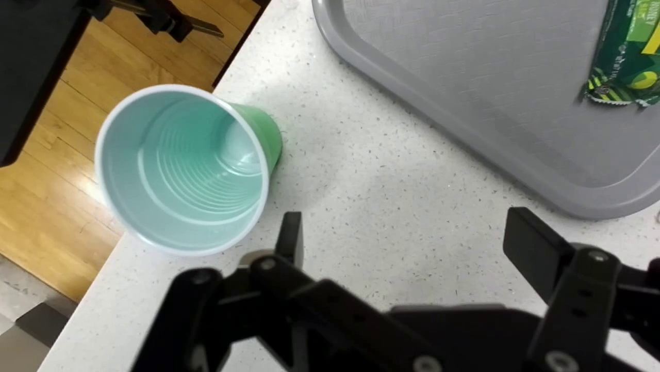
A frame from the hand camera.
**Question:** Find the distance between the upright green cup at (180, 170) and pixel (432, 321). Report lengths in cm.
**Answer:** approx. 21.9 centimetres

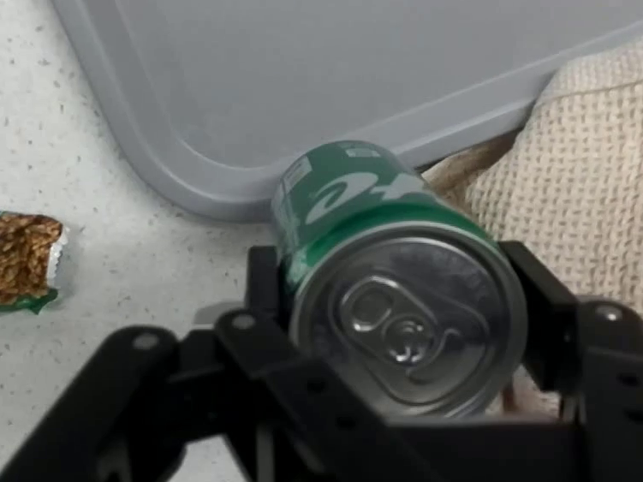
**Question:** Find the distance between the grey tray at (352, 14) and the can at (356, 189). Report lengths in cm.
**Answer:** approx. 12.2 centimetres

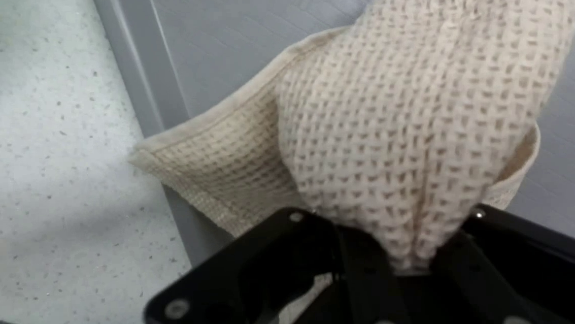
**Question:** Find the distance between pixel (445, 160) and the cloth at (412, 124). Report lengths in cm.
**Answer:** approx. 1.3 centimetres

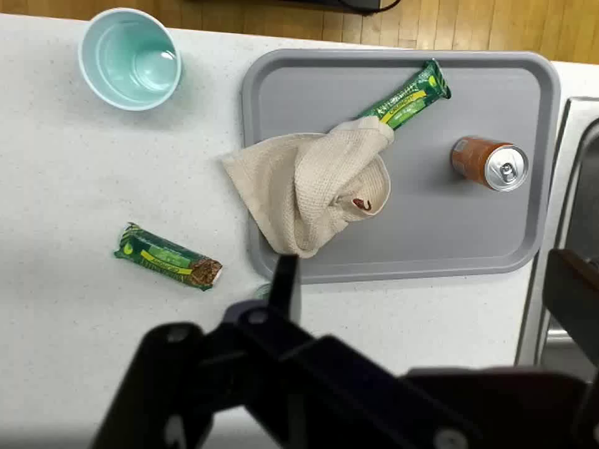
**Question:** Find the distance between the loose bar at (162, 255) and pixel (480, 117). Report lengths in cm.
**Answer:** approx. 45.4 centimetres

